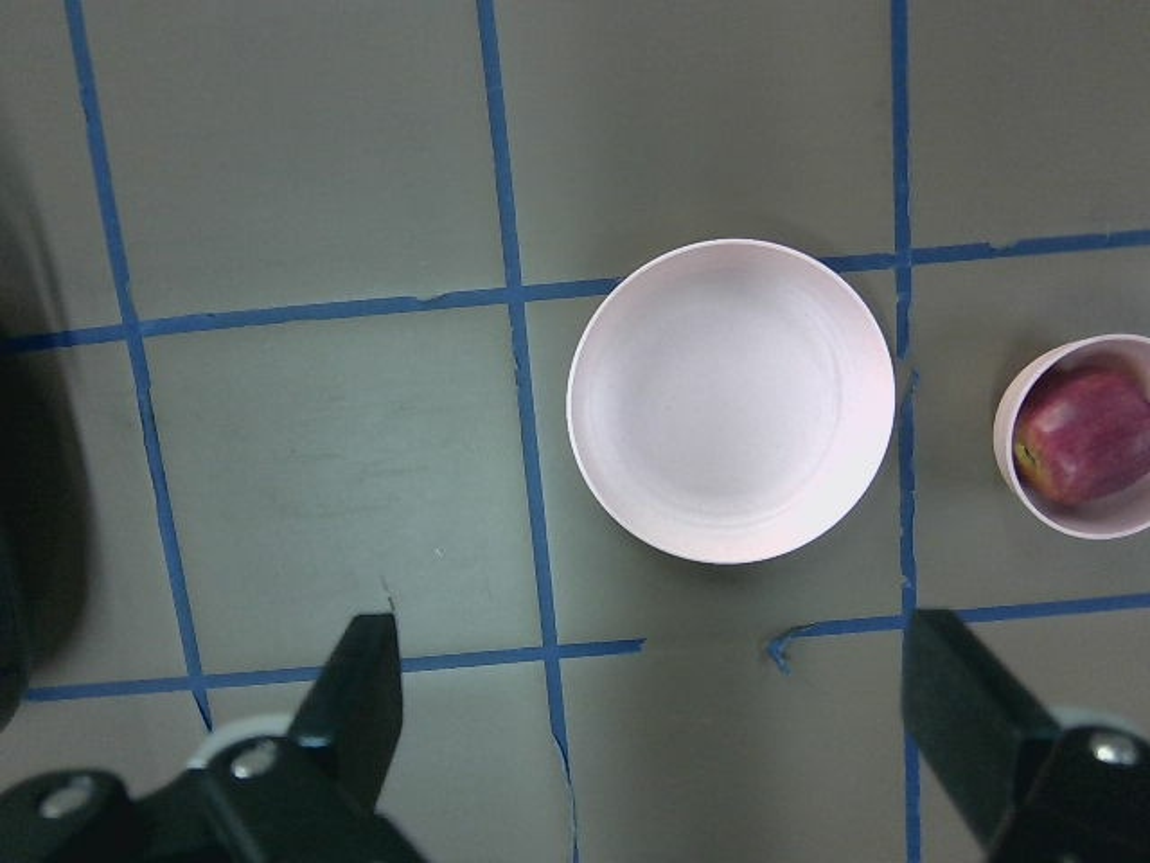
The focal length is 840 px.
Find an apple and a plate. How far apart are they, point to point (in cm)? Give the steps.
Apple: pixel (1082, 439), depth ≈ 46.9 cm
Plate: pixel (734, 398), depth ≈ 52.2 cm
Offset across the image ≈ 18.7 cm
Depth offset = 52.2 - 46.9 = 5.3 cm
Straight-line distance = √(offset across the image² + depth offset²) = √(18.7² + 5.3²) = 19.4 cm
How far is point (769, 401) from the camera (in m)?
0.523
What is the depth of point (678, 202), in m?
0.506
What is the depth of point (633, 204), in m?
0.506
